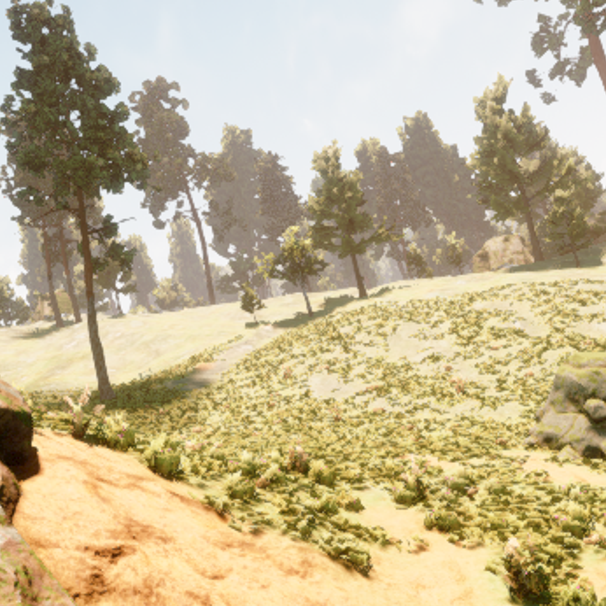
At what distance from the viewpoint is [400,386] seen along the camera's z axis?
24.9m

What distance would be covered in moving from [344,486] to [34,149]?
26867 millimetres

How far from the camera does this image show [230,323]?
4969 cm

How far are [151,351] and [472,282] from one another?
82.4 ft

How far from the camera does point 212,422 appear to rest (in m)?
24.4

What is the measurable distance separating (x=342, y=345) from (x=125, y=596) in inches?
1049

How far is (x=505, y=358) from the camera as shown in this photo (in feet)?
85.1

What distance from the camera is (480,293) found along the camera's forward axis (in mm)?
36605

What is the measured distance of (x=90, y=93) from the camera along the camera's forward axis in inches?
1345

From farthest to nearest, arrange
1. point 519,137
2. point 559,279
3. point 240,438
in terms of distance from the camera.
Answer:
1. point 519,137
2. point 559,279
3. point 240,438

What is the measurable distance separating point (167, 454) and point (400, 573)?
13.7 feet

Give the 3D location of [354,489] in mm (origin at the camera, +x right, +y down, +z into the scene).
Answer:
(1126, 4173, 12181)

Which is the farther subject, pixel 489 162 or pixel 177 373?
pixel 489 162

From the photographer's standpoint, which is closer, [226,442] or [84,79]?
[226,442]

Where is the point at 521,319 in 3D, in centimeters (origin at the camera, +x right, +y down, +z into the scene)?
(1158, 103, 3037)

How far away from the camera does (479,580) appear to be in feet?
27.8

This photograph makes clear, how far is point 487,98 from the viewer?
51.5 metres

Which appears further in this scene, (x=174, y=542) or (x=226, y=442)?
(x=226, y=442)

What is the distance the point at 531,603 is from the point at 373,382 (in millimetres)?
18442

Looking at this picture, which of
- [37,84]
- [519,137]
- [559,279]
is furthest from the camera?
[519,137]

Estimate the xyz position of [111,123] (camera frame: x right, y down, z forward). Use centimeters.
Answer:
(-1155, -1058, 3404)

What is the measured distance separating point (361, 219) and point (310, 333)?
64.3ft

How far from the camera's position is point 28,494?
6.35 m
